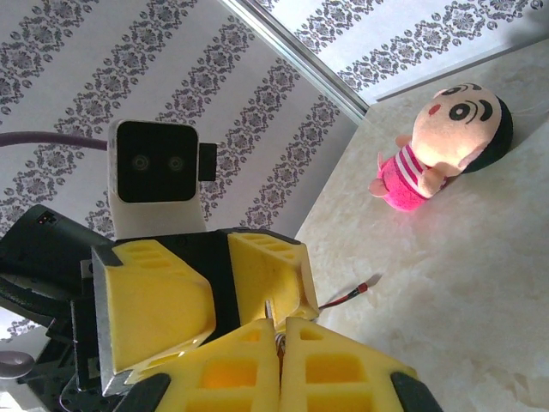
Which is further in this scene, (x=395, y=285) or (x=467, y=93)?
(x=395, y=285)

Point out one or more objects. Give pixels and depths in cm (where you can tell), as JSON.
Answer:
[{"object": "pink plush doll", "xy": [450, 142], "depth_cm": 37.8}, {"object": "red-tipped wire", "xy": [347, 296]}, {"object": "thin silvery blade", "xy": [268, 312], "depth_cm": 13.9}]

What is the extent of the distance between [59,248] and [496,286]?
0.370 meters

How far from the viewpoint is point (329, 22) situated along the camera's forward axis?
2.165 feet

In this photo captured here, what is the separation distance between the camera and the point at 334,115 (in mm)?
836

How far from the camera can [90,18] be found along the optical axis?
63.1cm

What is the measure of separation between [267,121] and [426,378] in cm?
60.1

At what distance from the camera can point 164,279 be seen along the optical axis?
10.5 cm

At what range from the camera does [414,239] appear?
444mm

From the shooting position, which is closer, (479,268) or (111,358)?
(111,358)

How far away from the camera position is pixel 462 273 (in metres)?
0.359

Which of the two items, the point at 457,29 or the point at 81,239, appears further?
the point at 457,29

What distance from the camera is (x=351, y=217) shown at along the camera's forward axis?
59.8 cm

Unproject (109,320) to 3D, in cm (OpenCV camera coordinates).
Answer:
(-5.2, 3.5, 10.6)

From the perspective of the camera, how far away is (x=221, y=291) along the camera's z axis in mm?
184

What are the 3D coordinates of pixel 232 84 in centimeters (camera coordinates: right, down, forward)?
(-9.3, -27.4, 73.8)

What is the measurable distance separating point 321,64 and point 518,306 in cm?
65.4

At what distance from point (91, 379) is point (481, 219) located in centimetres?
39.4
